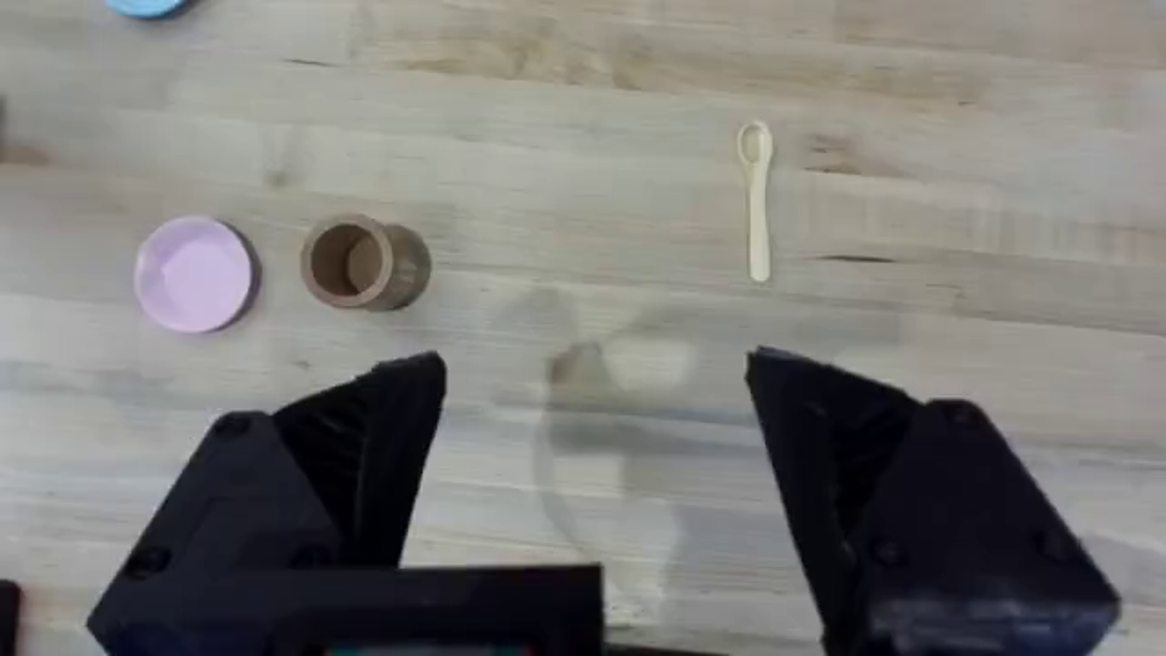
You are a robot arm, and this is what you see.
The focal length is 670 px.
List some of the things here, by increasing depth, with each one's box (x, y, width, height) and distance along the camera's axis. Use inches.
1. brown wooden cup: [301, 215, 131, 95], 17.3 in
2. pink bowl: [135, 217, 118, 116], 18.0 in

